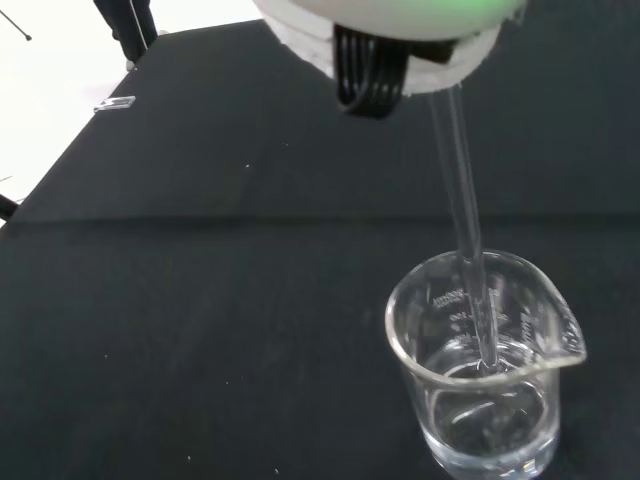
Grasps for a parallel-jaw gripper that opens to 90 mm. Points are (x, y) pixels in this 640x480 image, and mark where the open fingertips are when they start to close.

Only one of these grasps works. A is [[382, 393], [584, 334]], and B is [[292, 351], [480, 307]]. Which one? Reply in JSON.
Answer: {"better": "A", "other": "finger_hits_object"}

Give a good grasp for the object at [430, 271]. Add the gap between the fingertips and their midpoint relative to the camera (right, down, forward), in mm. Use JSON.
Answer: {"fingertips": [[376, 362], [595, 341]], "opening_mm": 90, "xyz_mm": [67, 47, 260]}

